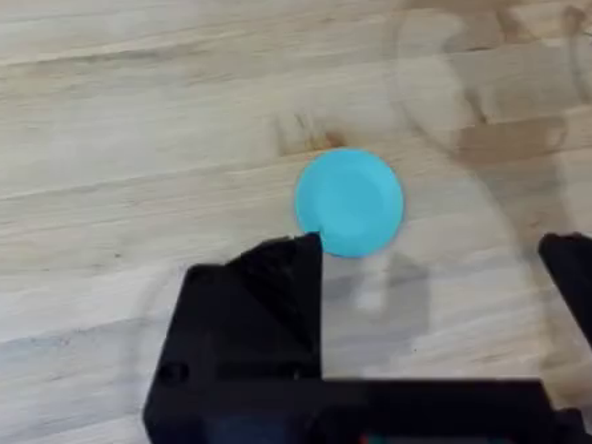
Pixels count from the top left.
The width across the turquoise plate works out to 116 mm.
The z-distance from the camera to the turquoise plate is 512 mm.
